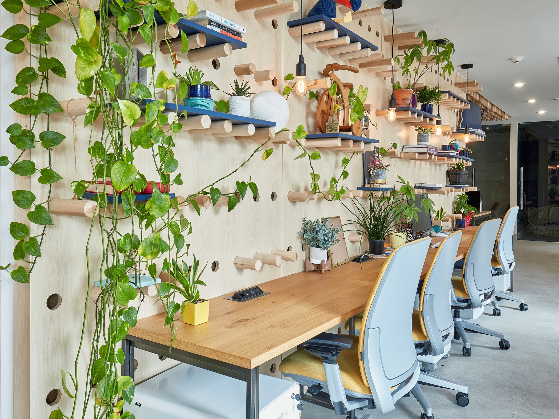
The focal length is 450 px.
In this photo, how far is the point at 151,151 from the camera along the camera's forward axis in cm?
175

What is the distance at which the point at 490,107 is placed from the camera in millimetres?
7259

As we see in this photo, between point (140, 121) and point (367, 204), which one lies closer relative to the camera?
point (140, 121)

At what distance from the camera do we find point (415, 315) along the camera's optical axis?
100 inches

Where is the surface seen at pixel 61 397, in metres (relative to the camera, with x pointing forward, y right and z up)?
(1.49, -0.72, -0.62)

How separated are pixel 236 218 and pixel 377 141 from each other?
1.20 m

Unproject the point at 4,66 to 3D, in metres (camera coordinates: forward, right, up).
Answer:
(1.34, -0.81, 0.42)

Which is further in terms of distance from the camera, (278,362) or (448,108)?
(448,108)

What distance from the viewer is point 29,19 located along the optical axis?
1368 mm

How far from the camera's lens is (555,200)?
934 centimetres

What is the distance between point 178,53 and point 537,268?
21.1 ft

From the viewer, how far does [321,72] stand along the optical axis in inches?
112

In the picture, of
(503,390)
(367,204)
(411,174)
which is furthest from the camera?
(411,174)

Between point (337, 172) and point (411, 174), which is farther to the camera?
point (411, 174)

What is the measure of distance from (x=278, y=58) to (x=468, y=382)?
2.26m

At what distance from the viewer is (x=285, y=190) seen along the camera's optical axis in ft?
8.21

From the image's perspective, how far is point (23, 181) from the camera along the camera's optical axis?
53.6 inches

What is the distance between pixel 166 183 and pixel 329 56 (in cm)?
192

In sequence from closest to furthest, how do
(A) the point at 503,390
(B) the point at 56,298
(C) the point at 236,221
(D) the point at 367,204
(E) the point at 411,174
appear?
(B) the point at 56,298 < (C) the point at 236,221 < (A) the point at 503,390 < (D) the point at 367,204 < (E) the point at 411,174

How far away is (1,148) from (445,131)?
4.52 m

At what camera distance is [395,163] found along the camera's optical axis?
3.92 m

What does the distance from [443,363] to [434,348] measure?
1065 millimetres

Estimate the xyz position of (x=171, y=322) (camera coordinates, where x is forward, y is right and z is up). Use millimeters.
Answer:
(1418, -339, -355)
